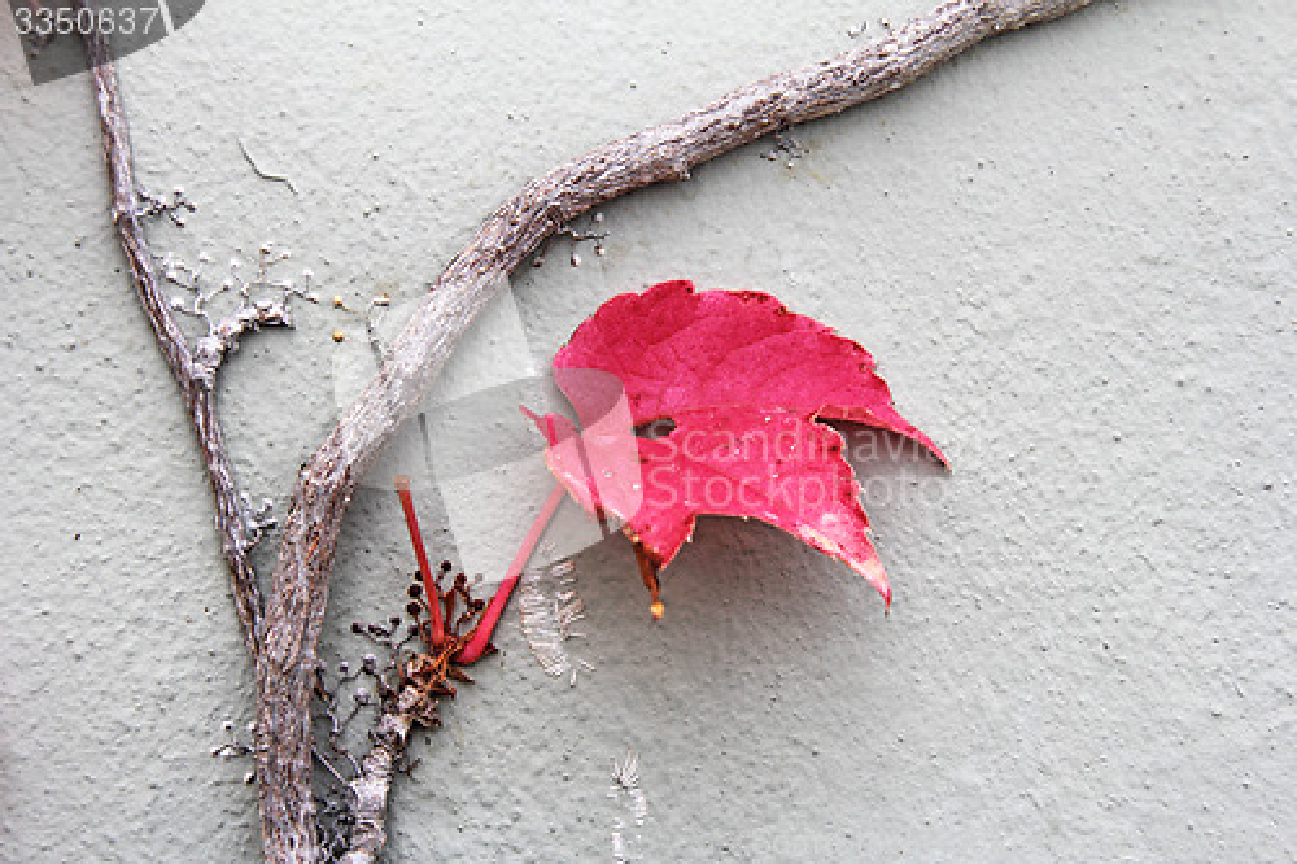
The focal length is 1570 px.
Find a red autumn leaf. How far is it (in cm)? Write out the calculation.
Pixel: (719, 421)
Opposite edges: (559, 380), (942, 457)
Apparent span = sqrt((942 - 559)^2 + (457 - 380)^2) = 391 px
Real span: about 6.8 cm
Depth = focal length * real span / apparent span = 1570 * 6.8 / 391 = 27.3 cm
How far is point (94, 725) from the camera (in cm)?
27.4
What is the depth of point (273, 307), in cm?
28.7
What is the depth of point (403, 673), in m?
0.275
